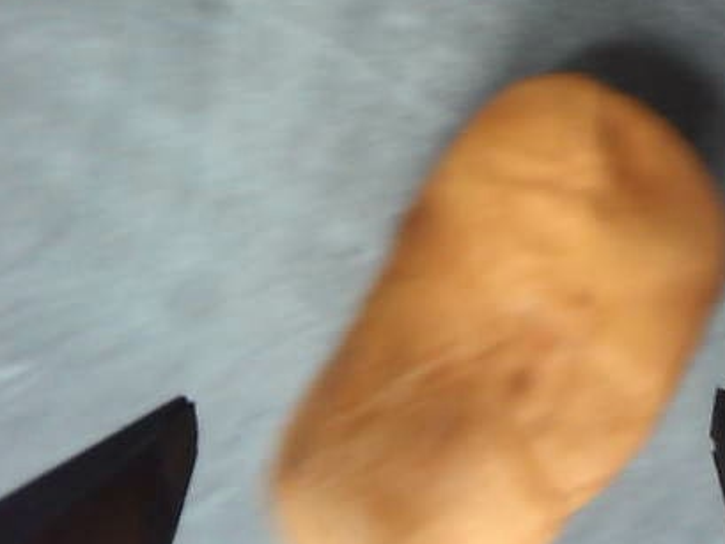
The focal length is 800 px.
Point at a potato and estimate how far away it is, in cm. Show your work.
Location: (502, 339)
Edges: (376, 281), (648, 434)
Size in the image = √((648 − 376)² + (434 − 281)²) = 312 px
Actual size ≈ 4.8 cm
Distance = focal length × actual size ÷ size in the image = 800 × 4.8 ÷ 312 = 12.3 cm
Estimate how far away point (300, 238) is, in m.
0.166
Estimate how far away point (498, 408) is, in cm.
11.7
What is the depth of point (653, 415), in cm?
12.0
